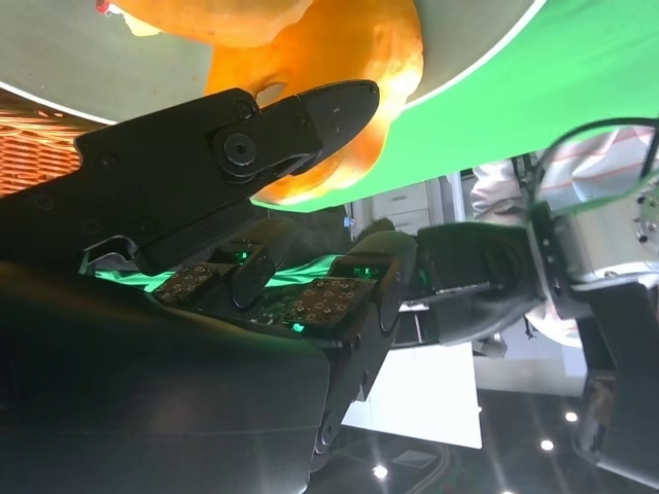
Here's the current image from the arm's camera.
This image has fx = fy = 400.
How far is the point at (589,351) from where the picture was taken? Measure in cm. Format: JSON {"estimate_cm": 24.9}
Estimate the distance between the camera and the point at (485,131). Measure in cm. Format: JSON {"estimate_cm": 47.9}
Does the camera see the point at (598,271) at a greater distance than the point at (49,81)? Format: JSON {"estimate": true}
what depth is the point at (602,251) at
Measure in cm. Format: JSON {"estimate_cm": 23.8}
Give me the range from the camera to the point at (406,357). Measure in cm. Format: JSON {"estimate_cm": 240.0}
Camera-to-point at (566,170) range? Measure in cm. Format: JSON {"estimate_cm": 69.5}
What's the length of the vector from the point at (566,170) to the point at (485,131)? Measure in cm. Format: JSON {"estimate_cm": 31.2}
